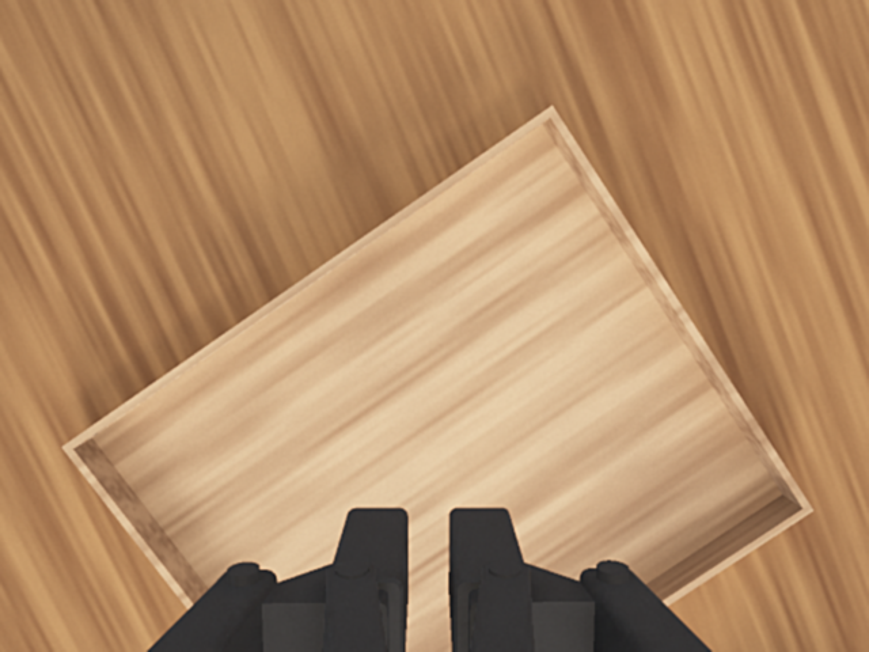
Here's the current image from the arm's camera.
how far in front of the tool tip is the tray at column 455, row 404, along the approach
Use inches. Answer: The fingertips would draw even with the tray after a forward move of 2.8in.
how far left or right do the fingers have to go to be in line with point column 346, row 143
Use inches. Answer: I need to move sideways to line up with point column 346, row 143, and the move is 0.9in left.
What's the distance from my viewpoint to point column 446, row 144? Use inches. Answer: The camera is separated from point column 446, row 144 by 7.6in.
How far laterally do the gripper fingers have to travel to be aligned with the tray? Use inches. Answer: The left/right gap between the gripper fingers and the tray measures 0.3in right.
Lining up with point column 446, row 144 — what's the left/right and up/down move for the gripper? Use inches. Answer: Lining the jaws up with point column 446, row 144 requires a translation of 0.2in right and 3.2in up.
Determine the left-right offset of point column 626, row 38 from the fingertips. Use inches. Answer: Lining my fingers up with point column 626, row 38 takes a sideways move of 2.1in right.
